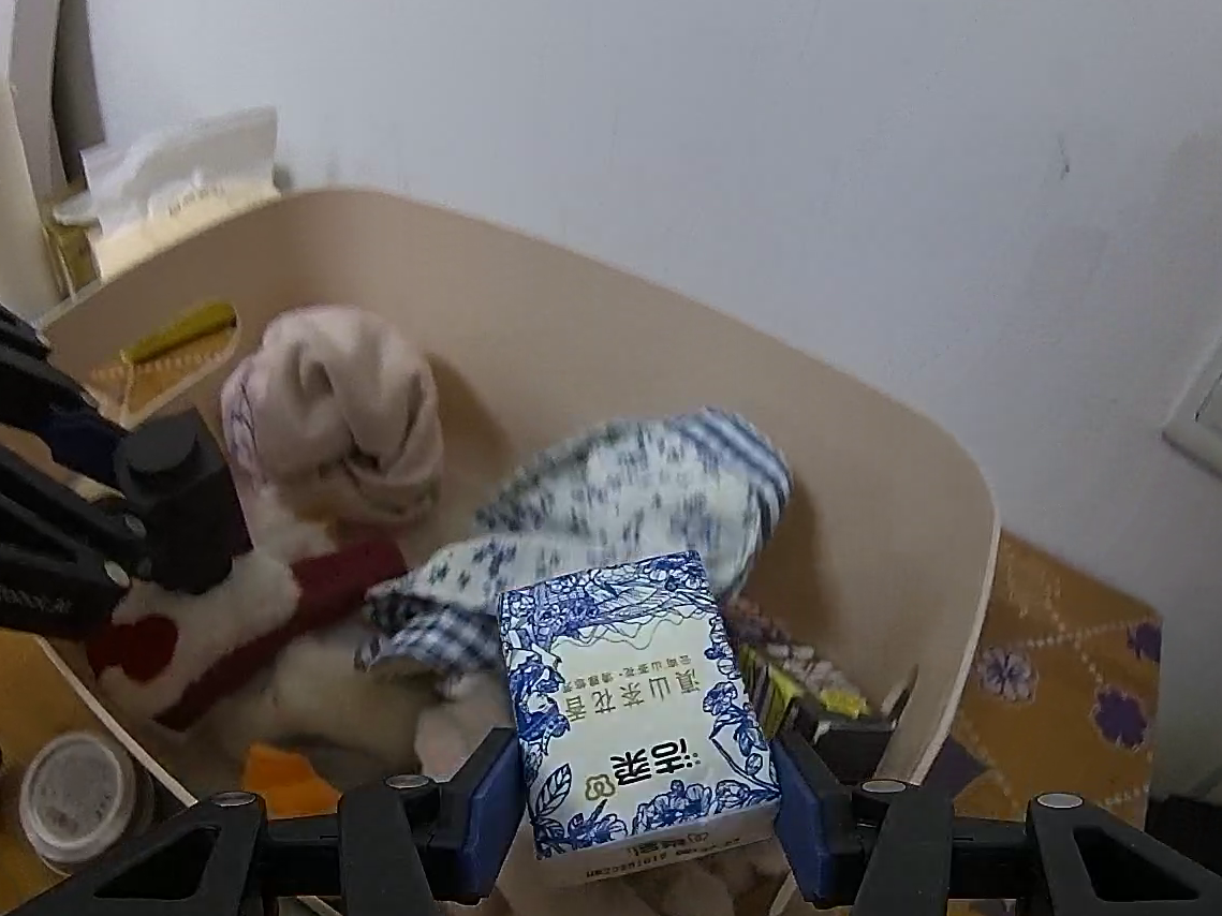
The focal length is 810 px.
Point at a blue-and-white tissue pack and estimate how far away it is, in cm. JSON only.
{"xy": [638, 715], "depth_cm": 13.1}
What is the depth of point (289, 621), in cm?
22.1
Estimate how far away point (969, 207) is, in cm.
27.5
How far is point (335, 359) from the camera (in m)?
0.263
